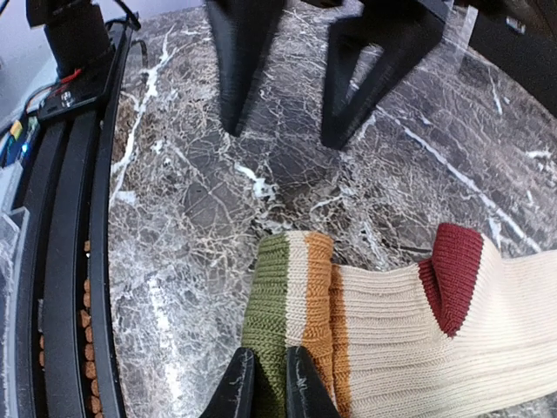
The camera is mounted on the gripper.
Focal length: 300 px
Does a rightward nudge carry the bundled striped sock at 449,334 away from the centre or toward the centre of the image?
Away from the centre
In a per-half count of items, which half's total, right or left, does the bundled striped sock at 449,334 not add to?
Left
